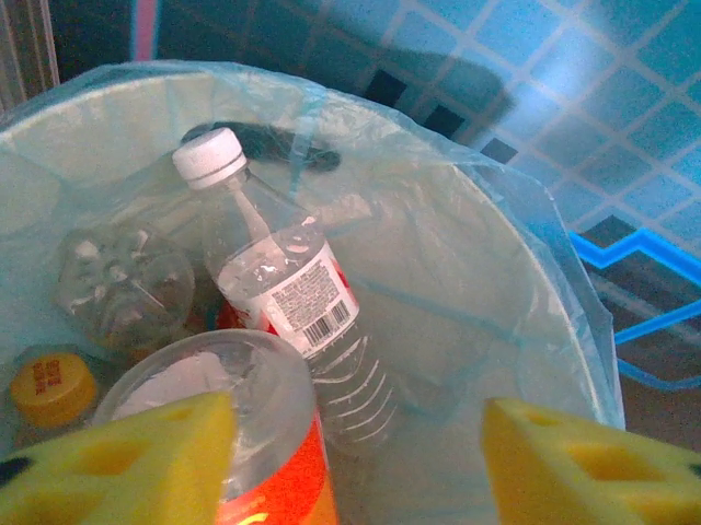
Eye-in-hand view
Q1. Does the robot need to move its hand up or down, as its camera sees things, to point at the orange bottle seen at column 246, row 438?
A1. down

